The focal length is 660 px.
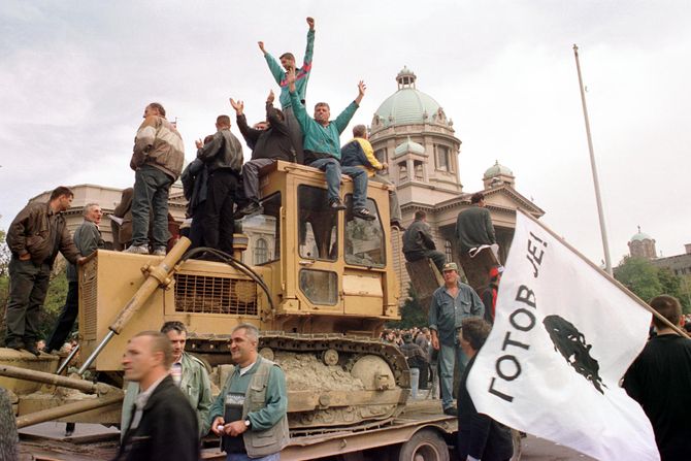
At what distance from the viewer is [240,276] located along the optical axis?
24.9 feet

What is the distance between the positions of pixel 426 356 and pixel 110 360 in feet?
37.7

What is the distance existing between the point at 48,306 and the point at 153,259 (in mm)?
36544

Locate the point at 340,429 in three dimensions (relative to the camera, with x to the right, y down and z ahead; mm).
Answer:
(-52, 2219, 7371)

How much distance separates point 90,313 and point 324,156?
3353 millimetres

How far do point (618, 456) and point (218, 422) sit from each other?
9.57 feet

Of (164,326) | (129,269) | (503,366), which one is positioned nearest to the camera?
(503,366)

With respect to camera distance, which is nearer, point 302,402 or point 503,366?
point 503,366

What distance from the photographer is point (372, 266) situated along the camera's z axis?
8.26 m

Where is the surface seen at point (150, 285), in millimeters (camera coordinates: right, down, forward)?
(-1952, 546, 6602)

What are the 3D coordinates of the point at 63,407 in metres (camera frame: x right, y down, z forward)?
(-2.52, 1.59, 5.91)

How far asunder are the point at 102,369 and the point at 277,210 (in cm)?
266

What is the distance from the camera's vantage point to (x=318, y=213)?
26.3 ft

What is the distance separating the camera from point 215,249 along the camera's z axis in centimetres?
761

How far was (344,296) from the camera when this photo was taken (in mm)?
7875

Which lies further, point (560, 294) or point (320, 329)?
point (320, 329)

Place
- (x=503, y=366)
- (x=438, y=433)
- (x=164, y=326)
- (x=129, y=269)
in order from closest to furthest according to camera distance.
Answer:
(x=503, y=366)
(x=164, y=326)
(x=129, y=269)
(x=438, y=433)

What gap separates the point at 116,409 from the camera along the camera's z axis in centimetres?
647

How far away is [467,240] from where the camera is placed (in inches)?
428

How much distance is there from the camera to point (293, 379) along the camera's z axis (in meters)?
7.11

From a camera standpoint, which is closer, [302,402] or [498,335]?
[498,335]

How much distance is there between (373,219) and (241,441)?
397cm

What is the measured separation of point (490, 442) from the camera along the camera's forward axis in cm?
529
